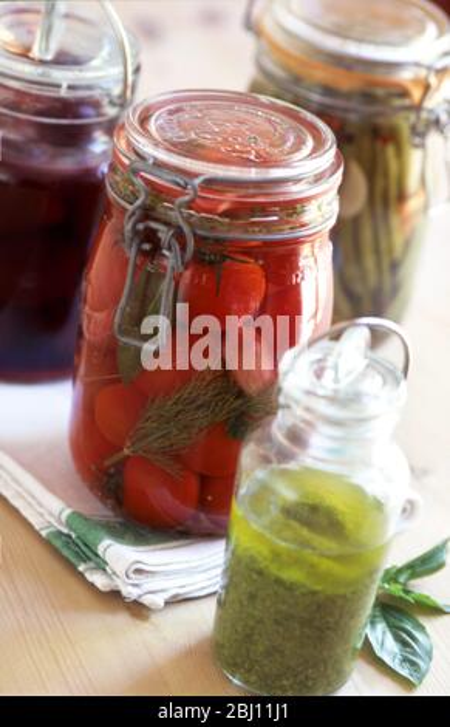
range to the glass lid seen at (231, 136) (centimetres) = 82
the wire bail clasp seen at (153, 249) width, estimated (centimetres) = 3
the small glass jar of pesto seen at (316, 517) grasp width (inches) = 2
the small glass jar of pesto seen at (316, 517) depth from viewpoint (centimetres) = 74
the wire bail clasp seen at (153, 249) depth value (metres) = 0.80
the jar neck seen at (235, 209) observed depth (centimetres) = 78
